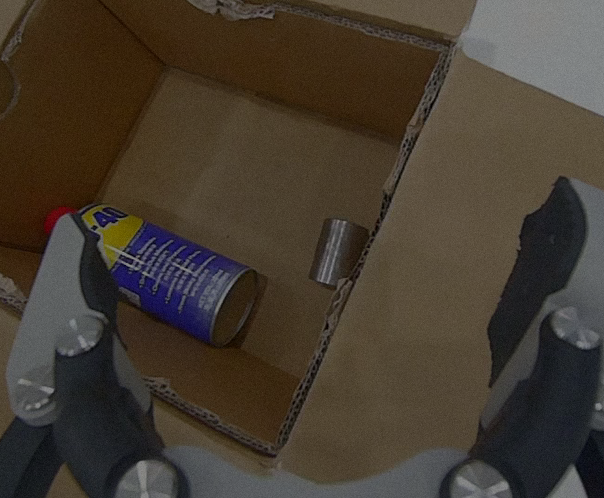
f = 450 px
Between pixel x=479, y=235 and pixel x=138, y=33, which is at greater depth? Pixel x=138, y=33
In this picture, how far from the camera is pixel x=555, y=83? 35.6 centimetres
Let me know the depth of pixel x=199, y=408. 23.8 centimetres
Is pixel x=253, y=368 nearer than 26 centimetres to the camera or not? No
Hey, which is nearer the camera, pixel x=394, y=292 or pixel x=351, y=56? Pixel x=394, y=292
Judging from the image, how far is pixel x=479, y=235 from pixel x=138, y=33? 35.5 centimetres
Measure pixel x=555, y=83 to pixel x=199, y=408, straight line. 36.9 centimetres
